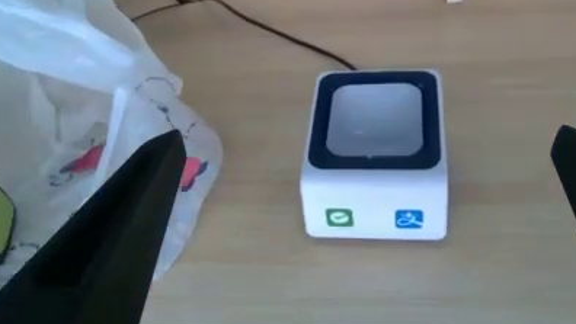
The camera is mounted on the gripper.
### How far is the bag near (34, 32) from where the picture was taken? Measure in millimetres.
It's 402 mm away.

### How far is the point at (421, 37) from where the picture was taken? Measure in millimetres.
It's 496 mm away.

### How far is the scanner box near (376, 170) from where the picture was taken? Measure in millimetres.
It's 295 mm away.

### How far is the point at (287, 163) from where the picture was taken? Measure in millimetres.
It's 397 mm away.

